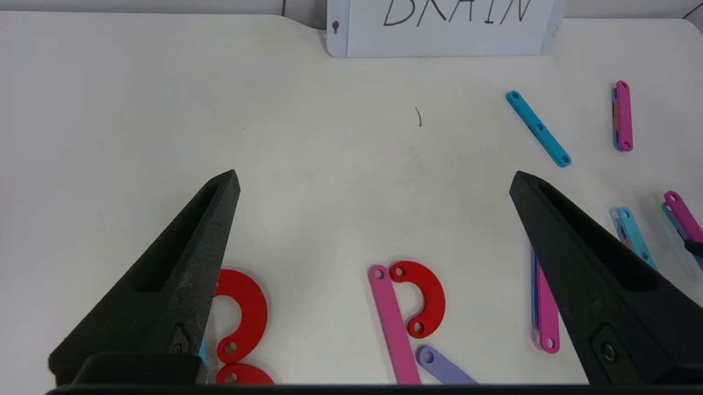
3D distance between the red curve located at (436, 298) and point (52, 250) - 12.4 inches
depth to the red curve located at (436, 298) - 12.7 inches
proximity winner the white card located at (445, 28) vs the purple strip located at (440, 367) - the purple strip
